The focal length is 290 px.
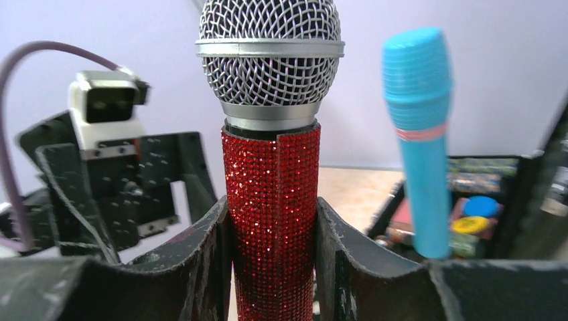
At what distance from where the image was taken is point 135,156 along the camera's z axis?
0.276m

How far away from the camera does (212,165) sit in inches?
35.10

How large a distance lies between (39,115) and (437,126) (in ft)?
2.613

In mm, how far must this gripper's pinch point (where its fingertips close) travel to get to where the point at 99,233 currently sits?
140

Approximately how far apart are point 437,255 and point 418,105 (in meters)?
0.154

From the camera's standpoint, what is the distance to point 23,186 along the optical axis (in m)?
0.631

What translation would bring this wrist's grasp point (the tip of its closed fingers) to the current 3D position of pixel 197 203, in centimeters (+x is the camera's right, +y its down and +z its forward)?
(-7.9, 1.9, 12.8)

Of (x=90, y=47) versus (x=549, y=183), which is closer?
(x=549, y=183)

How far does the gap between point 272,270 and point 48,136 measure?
0.300 metres

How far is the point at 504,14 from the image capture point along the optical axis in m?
0.420

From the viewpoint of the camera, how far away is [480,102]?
1.707 feet

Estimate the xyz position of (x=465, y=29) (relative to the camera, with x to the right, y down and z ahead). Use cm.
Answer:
(29.3, -21.6, 46.2)

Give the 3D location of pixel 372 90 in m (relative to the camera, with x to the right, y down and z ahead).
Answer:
(0.202, -0.164, 0.660)

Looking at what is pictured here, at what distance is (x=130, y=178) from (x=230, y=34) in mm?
234

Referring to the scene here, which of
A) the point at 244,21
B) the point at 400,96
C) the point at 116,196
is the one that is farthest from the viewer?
the point at 116,196

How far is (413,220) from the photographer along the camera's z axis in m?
0.262

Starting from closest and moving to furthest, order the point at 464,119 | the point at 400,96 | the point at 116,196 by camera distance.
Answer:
the point at 400,96 → the point at 116,196 → the point at 464,119

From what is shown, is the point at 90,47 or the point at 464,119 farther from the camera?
the point at 90,47

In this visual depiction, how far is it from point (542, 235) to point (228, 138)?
15.17 inches

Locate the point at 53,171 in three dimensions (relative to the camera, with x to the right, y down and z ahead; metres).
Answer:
(-0.171, 0.007, 0.212)

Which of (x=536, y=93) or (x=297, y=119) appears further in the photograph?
(x=536, y=93)

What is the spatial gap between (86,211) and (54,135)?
0.133 meters

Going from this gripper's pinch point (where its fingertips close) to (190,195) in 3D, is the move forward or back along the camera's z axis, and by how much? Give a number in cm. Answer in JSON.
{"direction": "forward", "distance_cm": 13.6}

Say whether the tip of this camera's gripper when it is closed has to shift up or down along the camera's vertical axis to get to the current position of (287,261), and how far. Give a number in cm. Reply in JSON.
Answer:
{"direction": "down", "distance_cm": 1.7}

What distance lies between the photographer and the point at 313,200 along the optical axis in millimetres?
112

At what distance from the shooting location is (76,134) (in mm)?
291

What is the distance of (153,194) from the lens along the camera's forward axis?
0.283 meters
